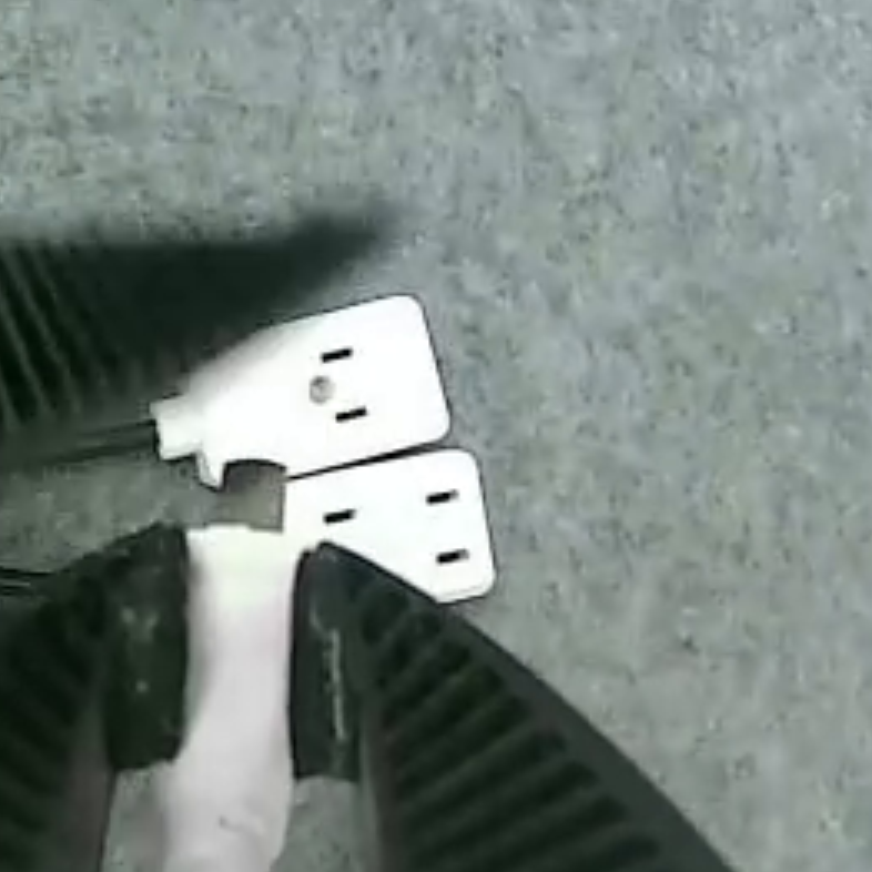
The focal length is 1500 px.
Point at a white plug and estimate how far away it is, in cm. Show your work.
Pixel: (327, 391)
Opposite edges: (162, 432), (437, 364)
Span in pixels = √((437 - 162)² + (432 - 364)²) = 283 px
True span ≈ 5.6 cm
Depth = focal length · true span / span in pixels = 1500 · 5.6 / 283 = 29.7 cm
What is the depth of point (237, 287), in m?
0.144
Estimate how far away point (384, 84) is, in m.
0.325
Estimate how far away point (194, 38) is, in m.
0.311
